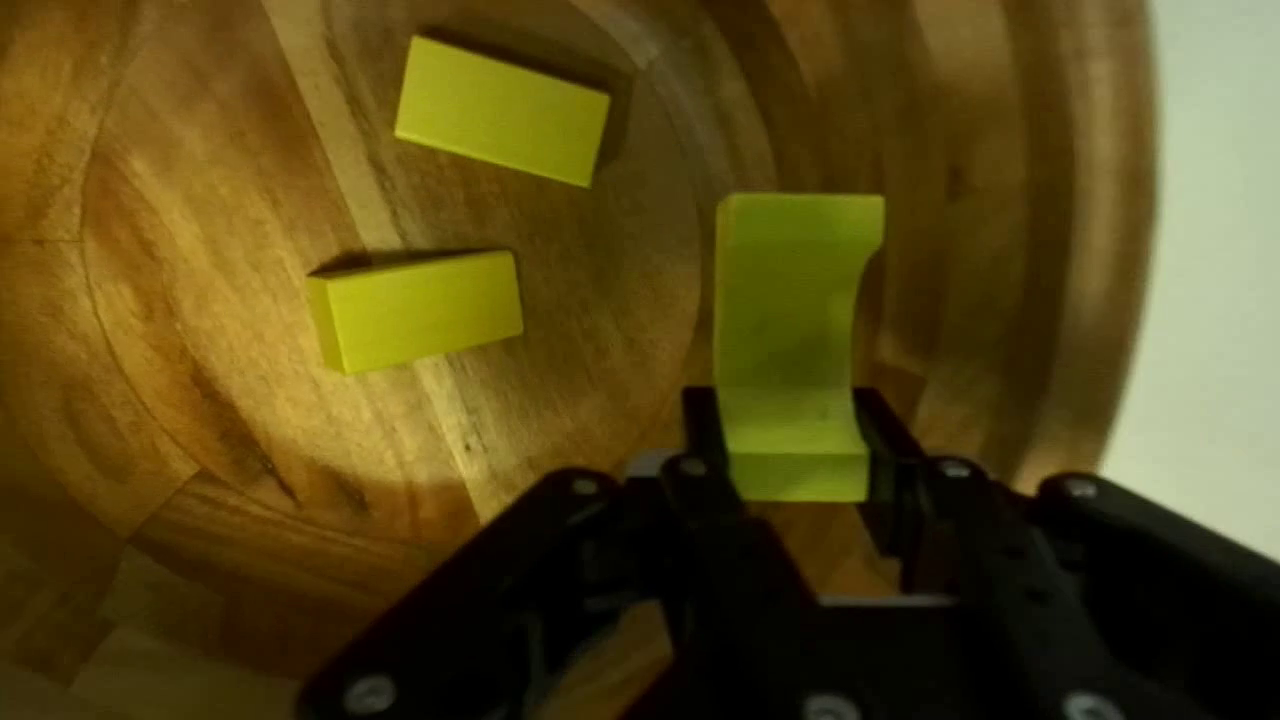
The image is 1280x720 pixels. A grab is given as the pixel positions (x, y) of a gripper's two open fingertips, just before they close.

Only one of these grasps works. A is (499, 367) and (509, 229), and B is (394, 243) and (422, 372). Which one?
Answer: B

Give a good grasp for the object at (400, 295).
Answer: [[405, 226], [436, 384]]

